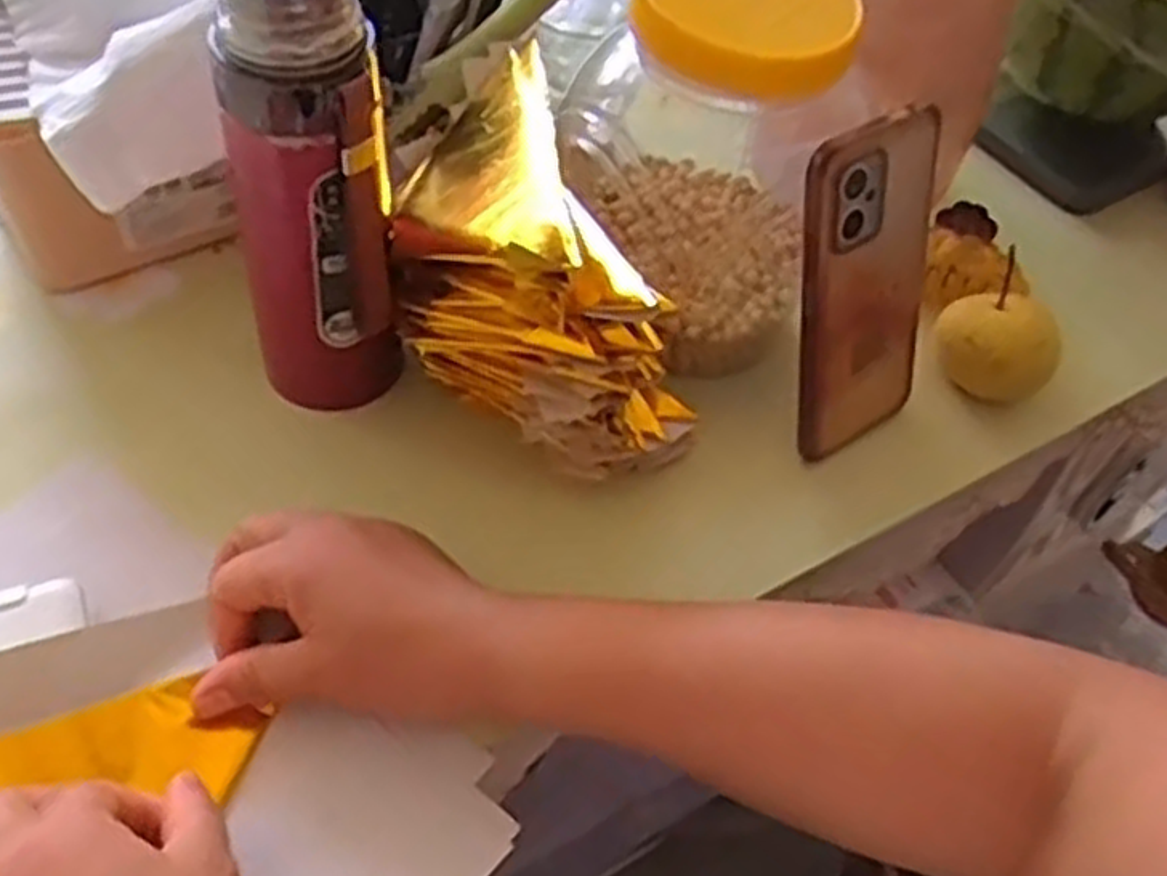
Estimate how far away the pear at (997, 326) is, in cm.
58.3
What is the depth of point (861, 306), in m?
0.51
